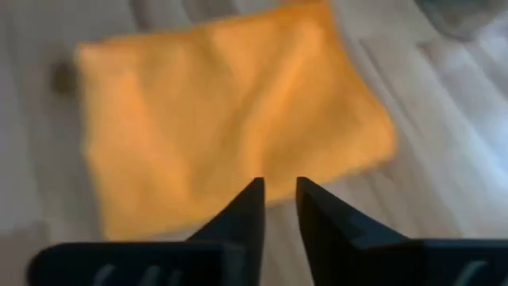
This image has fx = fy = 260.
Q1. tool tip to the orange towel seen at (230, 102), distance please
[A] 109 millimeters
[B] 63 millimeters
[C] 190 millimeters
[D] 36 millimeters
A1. A

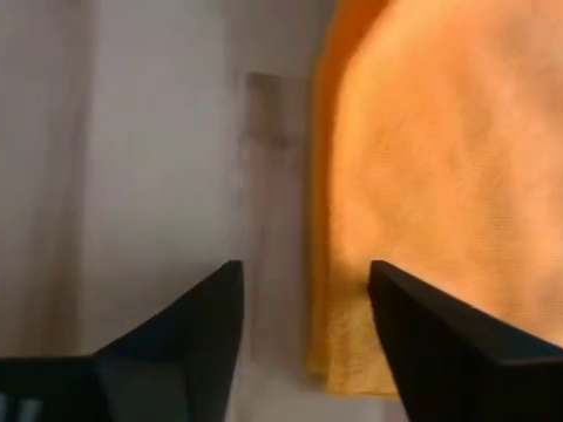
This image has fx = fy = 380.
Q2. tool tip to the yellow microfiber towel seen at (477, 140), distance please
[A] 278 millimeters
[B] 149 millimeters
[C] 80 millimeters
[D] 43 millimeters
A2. C

